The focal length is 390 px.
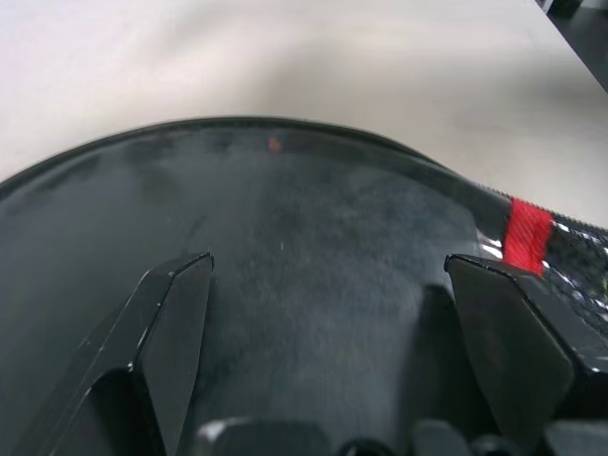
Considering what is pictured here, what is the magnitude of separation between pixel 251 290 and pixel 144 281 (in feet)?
0.118

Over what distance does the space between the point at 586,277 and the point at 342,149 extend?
0.291 ft

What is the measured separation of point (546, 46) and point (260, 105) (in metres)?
0.210

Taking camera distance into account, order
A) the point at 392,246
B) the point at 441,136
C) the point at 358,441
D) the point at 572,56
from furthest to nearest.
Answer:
the point at 572,56, the point at 441,136, the point at 392,246, the point at 358,441

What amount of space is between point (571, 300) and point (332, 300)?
70 millimetres

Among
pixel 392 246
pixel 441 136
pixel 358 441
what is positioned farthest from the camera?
pixel 441 136

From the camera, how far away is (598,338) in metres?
0.062

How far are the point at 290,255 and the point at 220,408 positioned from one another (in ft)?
0.152

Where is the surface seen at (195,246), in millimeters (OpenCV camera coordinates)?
(-33, 5, 118)

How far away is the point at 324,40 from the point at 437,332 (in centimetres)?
22.4

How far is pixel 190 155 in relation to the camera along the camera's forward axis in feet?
0.483

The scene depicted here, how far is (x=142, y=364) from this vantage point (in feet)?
0.197

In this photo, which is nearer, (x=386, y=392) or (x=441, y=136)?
(x=386, y=392)

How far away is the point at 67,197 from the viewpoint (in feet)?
0.430

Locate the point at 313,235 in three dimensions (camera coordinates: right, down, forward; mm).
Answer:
(3, 2, 122)

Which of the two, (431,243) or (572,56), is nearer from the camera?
(431,243)

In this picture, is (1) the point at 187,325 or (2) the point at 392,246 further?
(2) the point at 392,246

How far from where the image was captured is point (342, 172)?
143mm

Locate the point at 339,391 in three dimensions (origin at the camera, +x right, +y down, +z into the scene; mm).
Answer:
(8, 38, 90)

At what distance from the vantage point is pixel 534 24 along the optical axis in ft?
0.971

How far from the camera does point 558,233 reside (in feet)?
0.391

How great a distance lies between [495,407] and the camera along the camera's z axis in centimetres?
7.7

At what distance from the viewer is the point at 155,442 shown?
0.211ft
